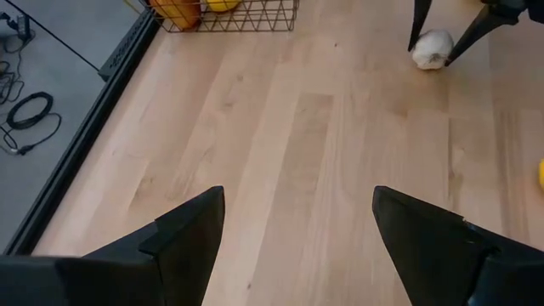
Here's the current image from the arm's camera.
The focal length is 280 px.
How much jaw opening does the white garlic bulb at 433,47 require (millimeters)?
40 millimeters
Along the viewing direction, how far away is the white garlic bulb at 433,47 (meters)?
0.336 meters
